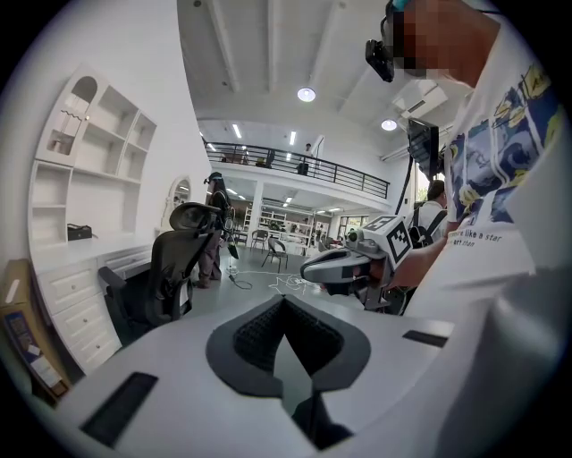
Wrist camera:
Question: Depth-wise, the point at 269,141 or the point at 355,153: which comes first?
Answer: the point at 355,153

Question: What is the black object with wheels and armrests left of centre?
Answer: Chair

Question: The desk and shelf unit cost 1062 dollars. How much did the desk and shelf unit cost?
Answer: 1062 dollars

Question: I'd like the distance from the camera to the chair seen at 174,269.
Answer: 2.2 ft

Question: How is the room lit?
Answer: It is brightly lit by ceiling lights, with some daylight in the background.

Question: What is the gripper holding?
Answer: The gripper isn't holding anything.

